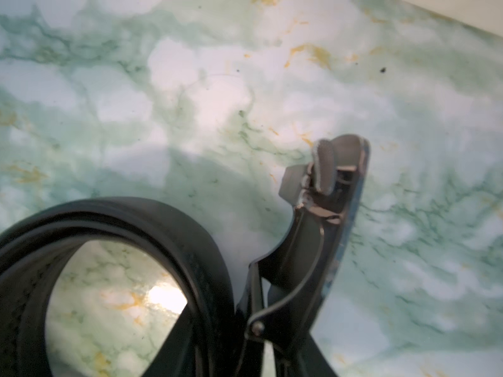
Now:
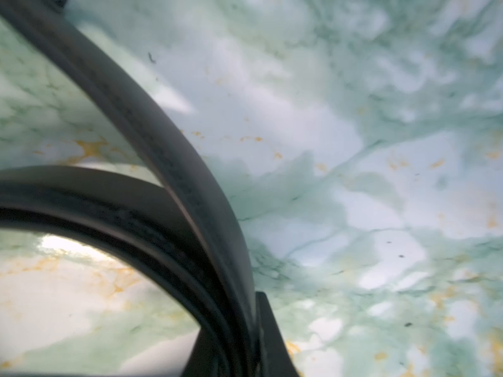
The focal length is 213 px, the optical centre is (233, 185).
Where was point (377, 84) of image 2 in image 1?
[401, 281]
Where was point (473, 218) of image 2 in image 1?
out of view
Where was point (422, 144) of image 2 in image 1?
[465, 353]
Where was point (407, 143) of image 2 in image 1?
[443, 348]
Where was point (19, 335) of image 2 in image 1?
out of view
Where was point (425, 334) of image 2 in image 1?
out of view
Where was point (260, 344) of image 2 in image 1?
on the gripper
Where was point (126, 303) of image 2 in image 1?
out of view
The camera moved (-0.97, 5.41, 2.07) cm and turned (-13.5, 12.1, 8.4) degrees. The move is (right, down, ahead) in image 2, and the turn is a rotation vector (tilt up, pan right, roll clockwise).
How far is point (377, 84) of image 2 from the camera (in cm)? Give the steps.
In image 1: (401, 281)
Lens distortion: small, but non-square pixels can throw off triangulation
Depth ~ 10.7 cm
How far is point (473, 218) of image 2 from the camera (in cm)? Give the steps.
In image 1: out of view, so can't triangulate
Depth ~ 13.5 cm
